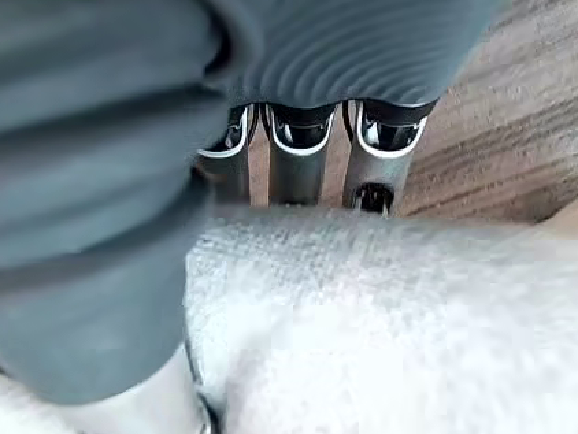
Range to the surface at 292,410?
That's 73 mm.
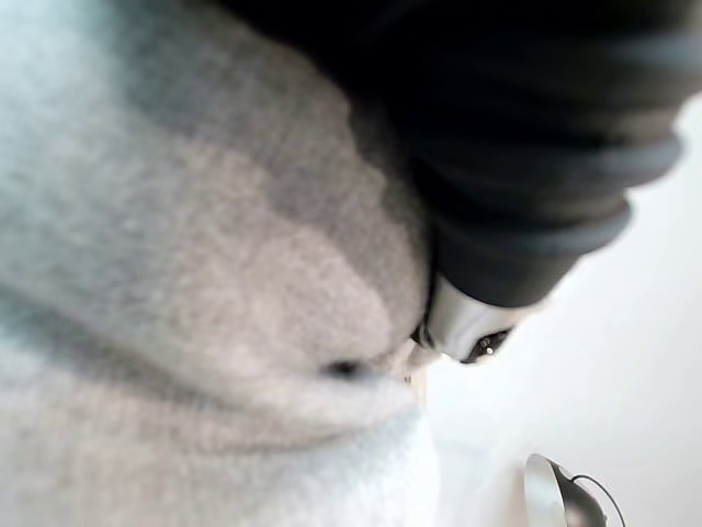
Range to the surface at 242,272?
That's 65 mm.
